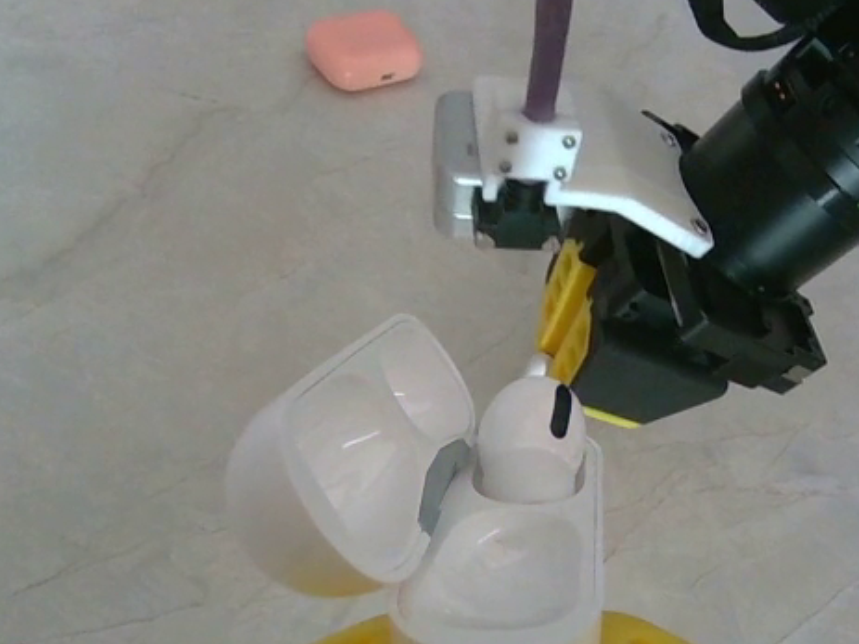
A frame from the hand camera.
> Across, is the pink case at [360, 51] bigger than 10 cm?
No.
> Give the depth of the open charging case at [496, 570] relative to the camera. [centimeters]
That's 7.2 cm.
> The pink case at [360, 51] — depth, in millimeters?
379 mm or so.
